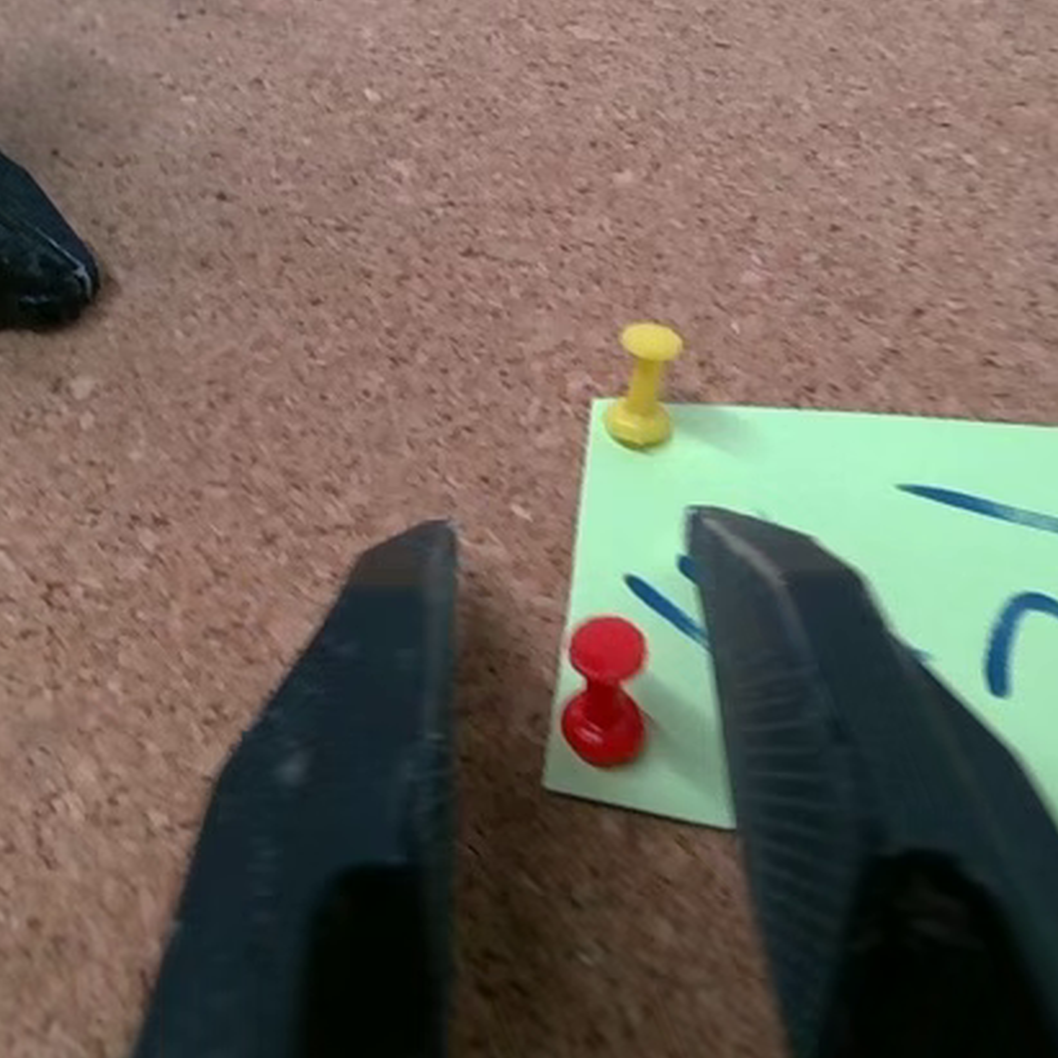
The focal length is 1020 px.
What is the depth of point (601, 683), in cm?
8.9
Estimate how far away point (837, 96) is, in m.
0.162
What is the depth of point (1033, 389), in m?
0.119
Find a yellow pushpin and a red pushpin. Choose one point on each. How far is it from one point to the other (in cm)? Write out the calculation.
Yellow pushpin: at (644, 387), depth ≈ 11.6 cm
Red pushpin: at (601, 691), depth ≈ 9.1 cm
Difference in the image plane ≈ 3.0 cm
Depth difference = 11.6 - 9.1 = 2.5 cm
Straight-line distance = sqrt(difference in the image plane^2 + depth difference^2) = sqrt(3.0^2 + 2.5^2) = 3.9 cm
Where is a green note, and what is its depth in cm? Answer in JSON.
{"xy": [1005, 637], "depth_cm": 9.8}
